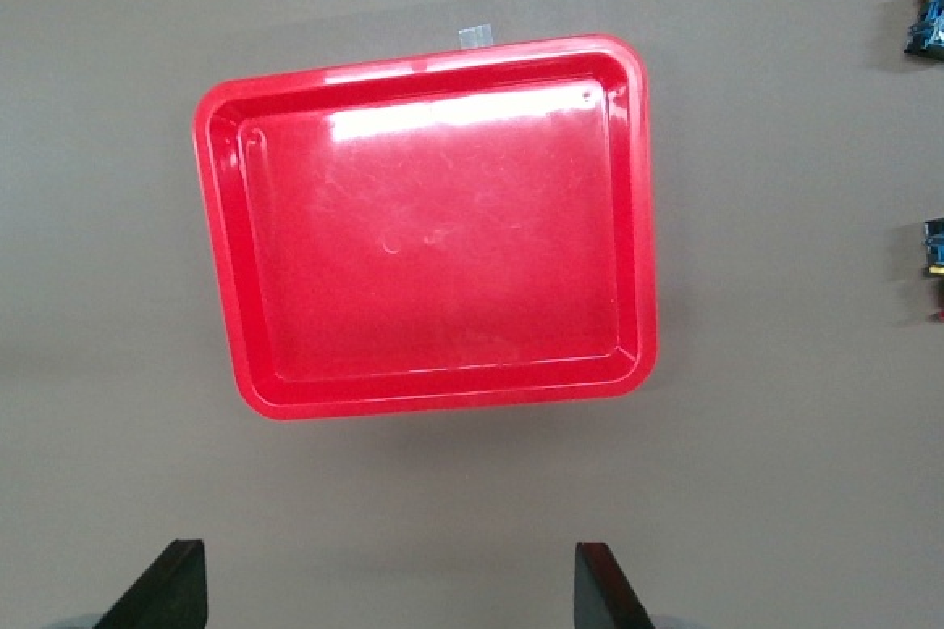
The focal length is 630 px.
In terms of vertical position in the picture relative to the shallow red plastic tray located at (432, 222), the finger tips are further down.
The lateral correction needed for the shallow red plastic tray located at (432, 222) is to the right.
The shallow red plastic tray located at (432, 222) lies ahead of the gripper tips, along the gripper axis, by 34 cm.
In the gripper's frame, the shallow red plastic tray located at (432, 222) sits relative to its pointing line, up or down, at 11 cm up.
